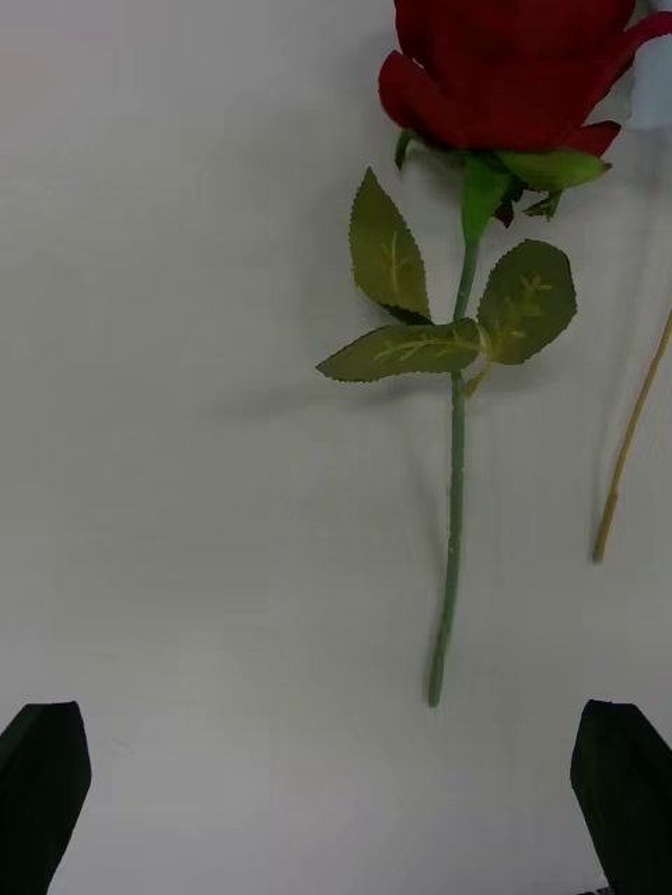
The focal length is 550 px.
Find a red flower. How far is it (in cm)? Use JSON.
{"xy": [532, 76], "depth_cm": 15.4}
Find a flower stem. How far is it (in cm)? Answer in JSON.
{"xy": [455, 508], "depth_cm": 25.8}
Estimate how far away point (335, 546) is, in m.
0.254
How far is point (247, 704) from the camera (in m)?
0.270
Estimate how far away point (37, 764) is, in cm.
8.6
